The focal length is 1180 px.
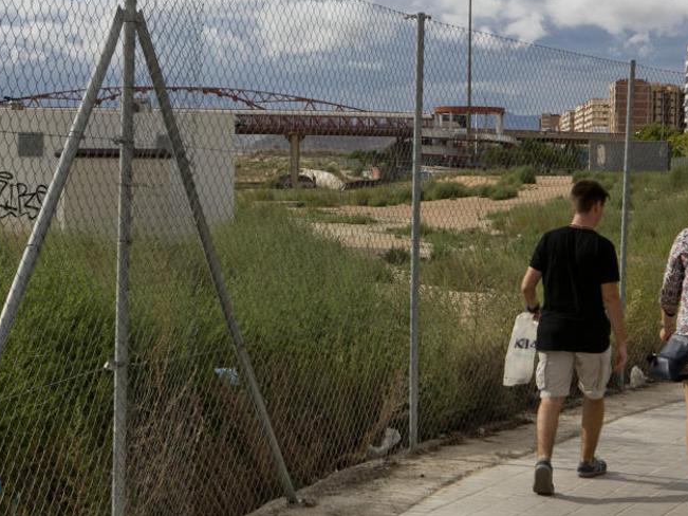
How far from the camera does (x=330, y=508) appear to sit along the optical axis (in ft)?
20.2

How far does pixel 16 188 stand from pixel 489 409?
13.8ft

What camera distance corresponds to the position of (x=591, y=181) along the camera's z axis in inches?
253

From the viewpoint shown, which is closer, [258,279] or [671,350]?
[671,350]

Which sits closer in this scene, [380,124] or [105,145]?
[105,145]

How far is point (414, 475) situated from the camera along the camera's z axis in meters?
6.88

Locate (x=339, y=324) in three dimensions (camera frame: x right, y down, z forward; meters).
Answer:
(-0.03, 0.40, 7.22)

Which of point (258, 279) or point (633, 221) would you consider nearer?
point (258, 279)

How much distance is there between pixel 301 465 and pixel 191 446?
0.98 m

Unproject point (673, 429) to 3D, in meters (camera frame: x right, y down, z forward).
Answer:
(2.29, 1.19, 8.12)

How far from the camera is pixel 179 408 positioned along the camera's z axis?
5892 millimetres

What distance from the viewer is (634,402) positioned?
9228 millimetres

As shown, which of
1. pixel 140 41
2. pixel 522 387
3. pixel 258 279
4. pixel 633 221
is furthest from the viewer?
pixel 633 221

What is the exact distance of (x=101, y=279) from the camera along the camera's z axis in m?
6.22

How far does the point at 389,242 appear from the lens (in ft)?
26.1

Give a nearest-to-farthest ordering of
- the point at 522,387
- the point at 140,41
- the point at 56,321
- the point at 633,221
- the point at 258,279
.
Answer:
1. the point at 140,41
2. the point at 56,321
3. the point at 258,279
4. the point at 522,387
5. the point at 633,221

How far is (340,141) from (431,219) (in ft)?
6.38

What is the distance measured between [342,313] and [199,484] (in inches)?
64.0

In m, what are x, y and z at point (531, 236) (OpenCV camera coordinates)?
(1.54, -0.18, 9.66)

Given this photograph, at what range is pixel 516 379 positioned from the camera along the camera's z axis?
6.97 meters

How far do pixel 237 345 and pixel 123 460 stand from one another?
90 cm

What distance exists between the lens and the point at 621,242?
9.47 m

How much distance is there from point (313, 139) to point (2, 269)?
67.7 inches
